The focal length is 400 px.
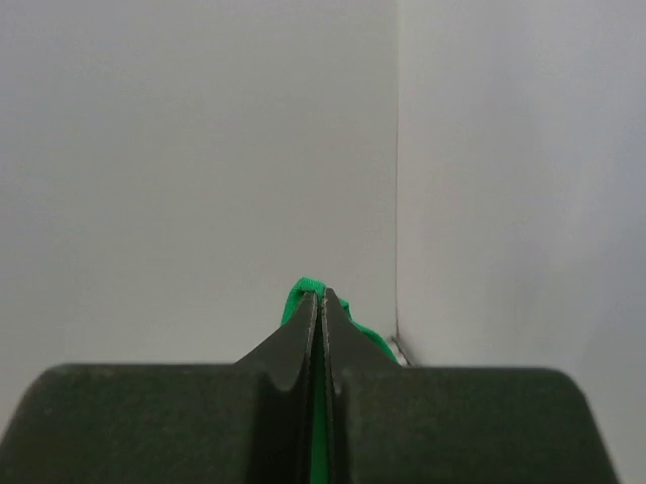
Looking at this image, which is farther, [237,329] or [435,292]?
[237,329]

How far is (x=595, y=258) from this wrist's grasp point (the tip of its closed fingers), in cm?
22.5

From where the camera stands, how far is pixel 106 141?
1.202 ft

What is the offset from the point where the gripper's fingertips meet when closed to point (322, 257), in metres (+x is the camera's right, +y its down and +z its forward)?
(0.000, -0.003, 0.411)

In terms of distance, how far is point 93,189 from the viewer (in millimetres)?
388

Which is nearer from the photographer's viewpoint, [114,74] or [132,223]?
[114,74]

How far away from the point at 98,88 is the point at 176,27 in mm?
85

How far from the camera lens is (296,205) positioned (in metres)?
0.488

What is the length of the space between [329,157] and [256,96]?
113mm

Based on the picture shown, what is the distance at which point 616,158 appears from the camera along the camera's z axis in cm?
23.2

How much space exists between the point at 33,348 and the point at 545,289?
562 millimetres

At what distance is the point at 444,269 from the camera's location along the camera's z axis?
48.1 centimetres

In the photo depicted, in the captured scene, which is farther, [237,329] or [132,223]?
[237,329]

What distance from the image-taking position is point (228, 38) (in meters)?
0.350

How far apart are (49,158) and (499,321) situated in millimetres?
462

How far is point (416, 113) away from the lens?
1.371 feet

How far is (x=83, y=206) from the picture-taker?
39.5cm

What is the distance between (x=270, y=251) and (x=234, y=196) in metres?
0.099

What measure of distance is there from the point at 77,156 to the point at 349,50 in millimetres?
280

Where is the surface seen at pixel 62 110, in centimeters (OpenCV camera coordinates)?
(-22.5, -11.7, 33.8)

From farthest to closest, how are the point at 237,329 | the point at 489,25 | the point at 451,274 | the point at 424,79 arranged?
the point at 237,329 > the point at 451,274 > the point at 424,79 > the point at 489,25

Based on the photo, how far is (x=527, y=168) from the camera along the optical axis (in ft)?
0.982

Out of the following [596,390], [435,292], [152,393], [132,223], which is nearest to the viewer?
[152,393]

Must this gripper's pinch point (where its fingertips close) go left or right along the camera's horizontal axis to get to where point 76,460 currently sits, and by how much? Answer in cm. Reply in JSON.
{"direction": "left", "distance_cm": 1.7}

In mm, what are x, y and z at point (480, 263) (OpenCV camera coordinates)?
(160, 18, 403)

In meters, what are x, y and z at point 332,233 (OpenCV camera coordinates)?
(0.012, -0.018, 0.538)

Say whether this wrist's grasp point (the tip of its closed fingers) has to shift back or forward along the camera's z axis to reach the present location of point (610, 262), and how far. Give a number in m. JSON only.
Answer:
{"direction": "forward", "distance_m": 0.112}
